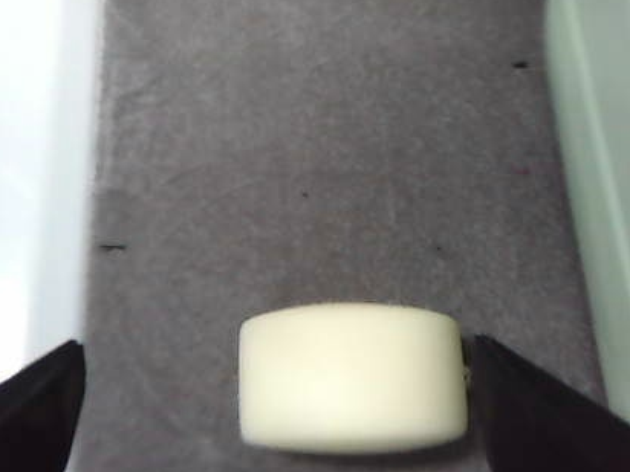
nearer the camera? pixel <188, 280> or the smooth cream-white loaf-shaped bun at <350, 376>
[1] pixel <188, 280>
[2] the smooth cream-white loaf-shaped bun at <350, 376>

2

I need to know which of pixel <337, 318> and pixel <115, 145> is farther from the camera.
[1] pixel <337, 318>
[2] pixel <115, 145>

2

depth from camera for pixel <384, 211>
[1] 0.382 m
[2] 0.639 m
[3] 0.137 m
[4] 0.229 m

4

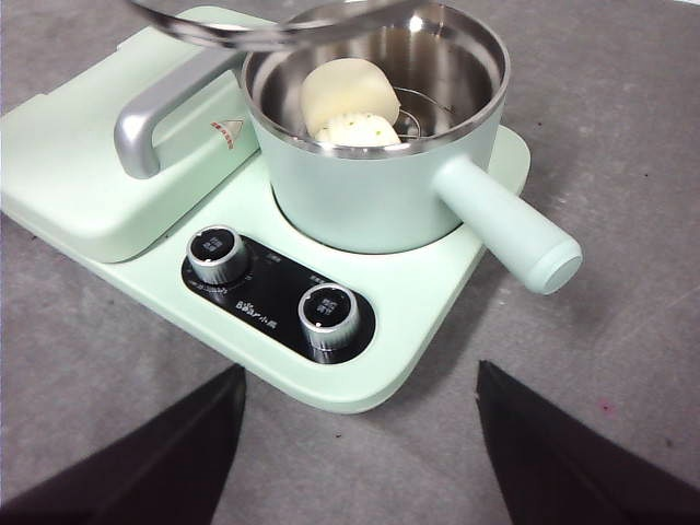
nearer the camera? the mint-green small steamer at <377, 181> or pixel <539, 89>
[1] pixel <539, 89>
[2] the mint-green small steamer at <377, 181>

2

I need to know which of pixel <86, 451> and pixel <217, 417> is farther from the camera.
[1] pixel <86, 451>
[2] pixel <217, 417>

1

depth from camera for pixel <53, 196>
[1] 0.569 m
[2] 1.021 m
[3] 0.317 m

3

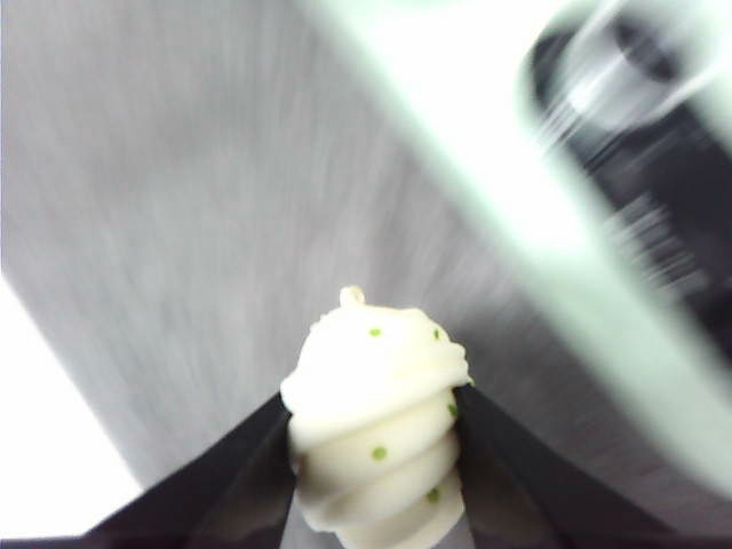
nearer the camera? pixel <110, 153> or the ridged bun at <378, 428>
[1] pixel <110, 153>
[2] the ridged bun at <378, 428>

2

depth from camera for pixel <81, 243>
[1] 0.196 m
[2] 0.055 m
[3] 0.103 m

1

